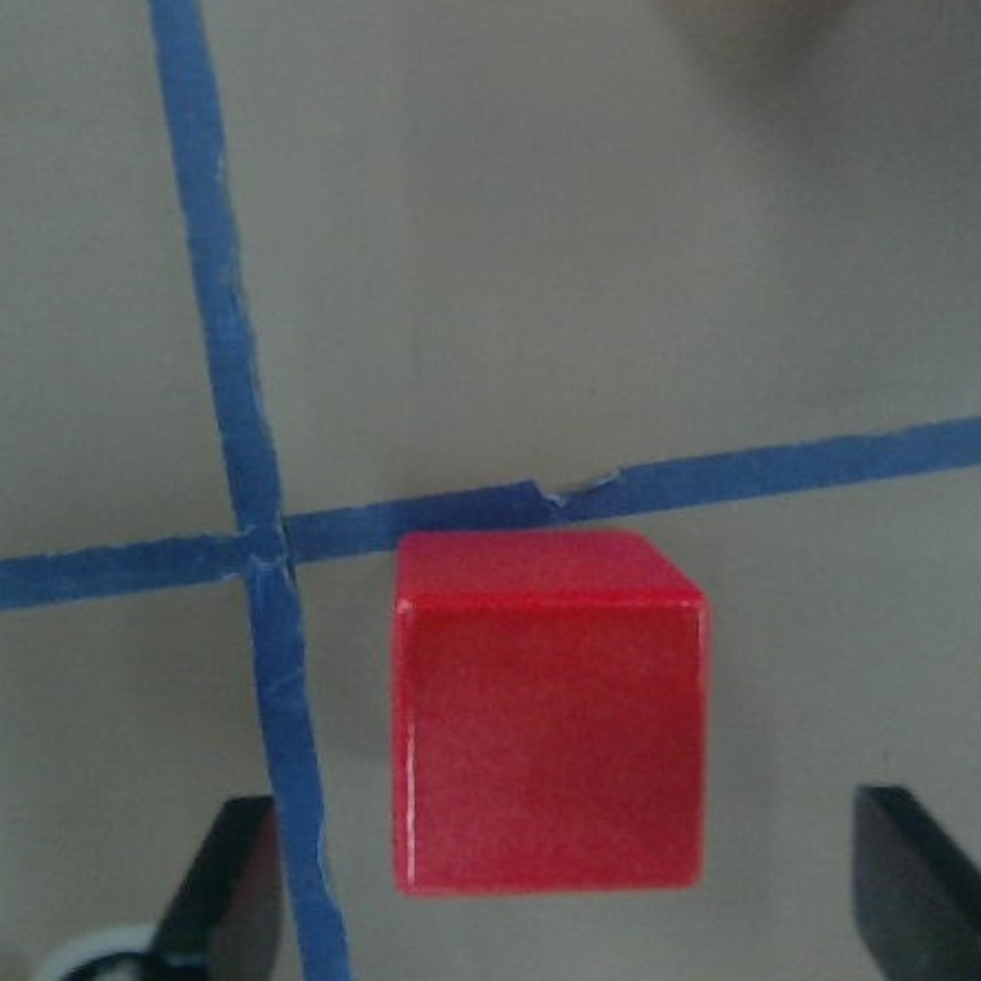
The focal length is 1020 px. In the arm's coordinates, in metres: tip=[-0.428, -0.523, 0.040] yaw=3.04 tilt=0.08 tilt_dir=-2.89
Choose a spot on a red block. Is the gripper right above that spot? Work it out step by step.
Red block: at (550, 649)
Where the gripper would land: (559, 822)
Error right in the picture ≈ -0.002 m
Error up in the picture ≈ 0.029 m
Picture right, in the arm's axes = (cos(yaw), sin(yaw)) = (cos(3.04), sin(3.04)) = (-0.995, 0.101)
Picture up, in the arm's axes = (-sin(yaw), cos(yaw)) = (-0.101, -0.995)
Move = error right × picture right + error up × picture up = -0.002 × (-0.995, 0.101) + 0.029 × (-0.101, -0.995) = (-0.001, -0.029) m
Target = tip + move = (-0.428, -0.523) + (-0.001, -0.029) = (-0.429, -0.552) m
Length of the move = √((-0.001)² + (-0.029)²) = 0.029 m
Lined up (within 0.02 m)? 0.029 ≥ 0.02, so no
